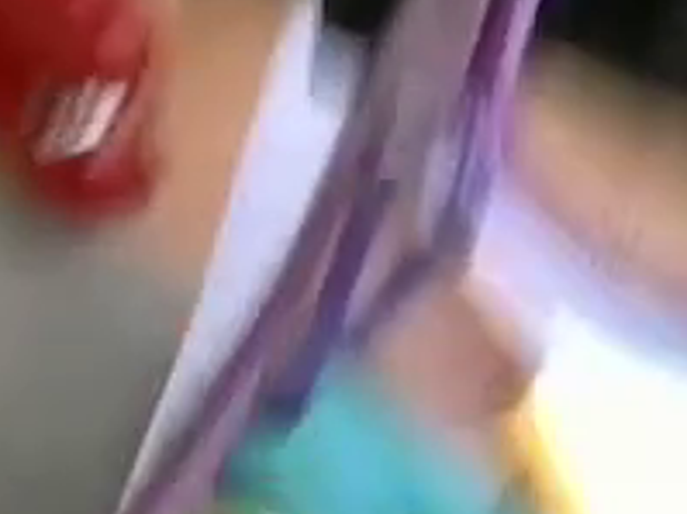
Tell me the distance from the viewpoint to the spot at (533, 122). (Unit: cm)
40.7
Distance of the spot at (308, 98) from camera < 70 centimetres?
yes
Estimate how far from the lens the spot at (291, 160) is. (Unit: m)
0.352
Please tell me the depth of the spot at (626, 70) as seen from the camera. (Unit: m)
0.444
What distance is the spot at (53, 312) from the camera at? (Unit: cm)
28.7
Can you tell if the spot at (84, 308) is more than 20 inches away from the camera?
no
